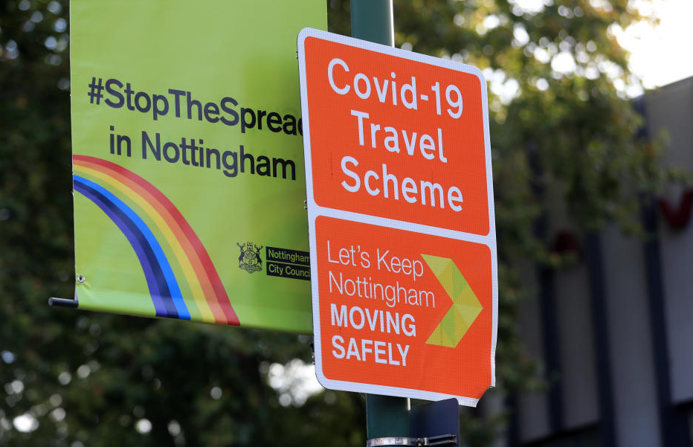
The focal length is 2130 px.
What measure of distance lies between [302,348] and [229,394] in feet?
5.90

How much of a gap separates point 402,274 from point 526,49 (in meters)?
19.3

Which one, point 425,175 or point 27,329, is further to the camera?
point 27,329

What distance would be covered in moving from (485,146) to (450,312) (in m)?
1.02

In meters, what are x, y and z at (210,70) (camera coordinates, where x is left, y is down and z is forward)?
(0.57, -0.64, 8.88)

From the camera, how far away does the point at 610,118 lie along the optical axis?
27833 millimetres

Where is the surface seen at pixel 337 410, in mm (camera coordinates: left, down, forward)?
(160, 3221, 36720)

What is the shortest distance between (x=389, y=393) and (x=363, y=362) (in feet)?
0.54

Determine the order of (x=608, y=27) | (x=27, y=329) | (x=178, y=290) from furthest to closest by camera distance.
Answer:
(x=608, y=27), (x=27, y=329), (x=178, y=290)

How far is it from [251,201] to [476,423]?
1806cm

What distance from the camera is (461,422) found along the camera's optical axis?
26550mm

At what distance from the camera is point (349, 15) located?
26.5 meters

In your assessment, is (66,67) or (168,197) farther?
(66,67)

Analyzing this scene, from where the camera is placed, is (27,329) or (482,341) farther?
(27,329)

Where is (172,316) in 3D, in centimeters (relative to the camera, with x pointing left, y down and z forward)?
(65, 35, 798)

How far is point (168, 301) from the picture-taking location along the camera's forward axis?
8.01 m

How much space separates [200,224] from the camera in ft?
27.6

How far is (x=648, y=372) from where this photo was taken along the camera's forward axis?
31.3m

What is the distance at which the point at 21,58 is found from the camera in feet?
84.2

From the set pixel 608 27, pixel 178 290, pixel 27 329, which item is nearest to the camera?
pixel 178 290

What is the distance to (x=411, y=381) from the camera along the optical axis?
8086 mm

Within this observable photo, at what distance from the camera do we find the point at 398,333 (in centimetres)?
814

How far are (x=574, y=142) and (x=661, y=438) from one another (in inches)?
187
